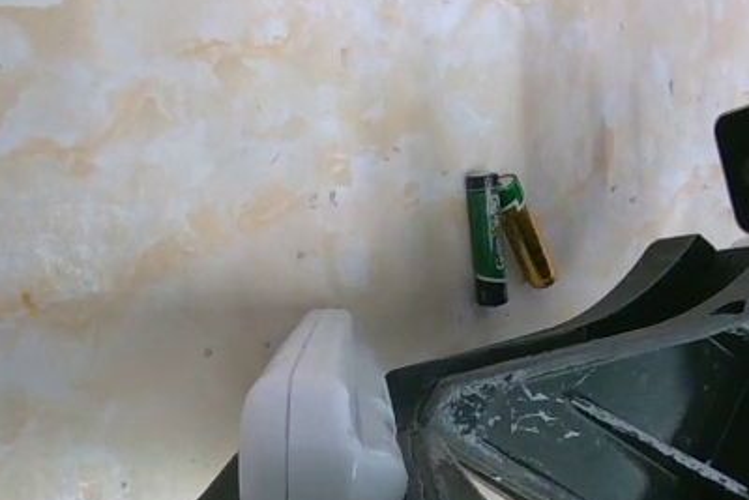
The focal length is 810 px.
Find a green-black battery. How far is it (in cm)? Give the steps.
Pixel: (480, 180)
Edge pixels: (481, 173), (491, 305)
Apparent span = sqrt((491 - 481)**2 + (305 - 173)**2) = 132 px
True span ~ 4.3 cm
Depth = focal length * true span / apparent span = 810 * 4.3 / 132 = 26.4 cm
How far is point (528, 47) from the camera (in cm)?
27.3
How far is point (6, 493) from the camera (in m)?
0.175
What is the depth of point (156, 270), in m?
0.192
